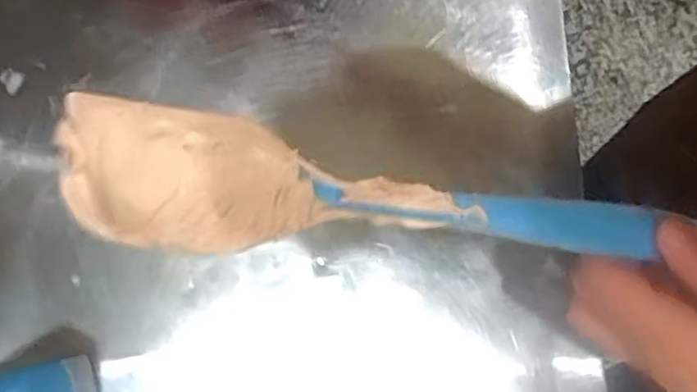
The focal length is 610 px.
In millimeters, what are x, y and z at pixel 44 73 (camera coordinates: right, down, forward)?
(-239, -96, 477)

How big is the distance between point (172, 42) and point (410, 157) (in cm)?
21.2

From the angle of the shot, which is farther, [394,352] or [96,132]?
[394,352]

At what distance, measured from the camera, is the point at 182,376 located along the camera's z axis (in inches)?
17.70

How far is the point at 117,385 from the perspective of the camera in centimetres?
43.9

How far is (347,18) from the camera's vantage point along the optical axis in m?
0.493

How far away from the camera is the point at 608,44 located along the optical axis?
4.423 ft

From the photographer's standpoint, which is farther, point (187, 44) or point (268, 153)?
point (187, 44)

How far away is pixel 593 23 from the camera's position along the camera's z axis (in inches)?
53.27

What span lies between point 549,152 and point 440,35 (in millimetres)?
128

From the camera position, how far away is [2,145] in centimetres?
47.0

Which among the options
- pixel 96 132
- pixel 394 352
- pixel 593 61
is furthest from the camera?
pixel 593 61

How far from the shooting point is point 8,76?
0.483 m

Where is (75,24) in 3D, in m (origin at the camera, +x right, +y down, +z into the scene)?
(-0.220, -0.138, 0.488)

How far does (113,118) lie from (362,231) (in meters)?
0.277

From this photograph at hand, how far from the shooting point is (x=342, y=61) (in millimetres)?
488

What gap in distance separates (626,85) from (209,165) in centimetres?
130.2

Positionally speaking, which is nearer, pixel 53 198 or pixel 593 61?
pixel 53 198

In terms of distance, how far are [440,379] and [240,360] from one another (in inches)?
5.92

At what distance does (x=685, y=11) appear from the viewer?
1.356m

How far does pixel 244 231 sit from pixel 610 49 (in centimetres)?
132.4

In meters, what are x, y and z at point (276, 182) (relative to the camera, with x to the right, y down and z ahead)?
(-0.027, -0.005, 0.228)

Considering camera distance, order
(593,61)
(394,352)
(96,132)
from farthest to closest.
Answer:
(593,61) > (394,352) > (96,132)
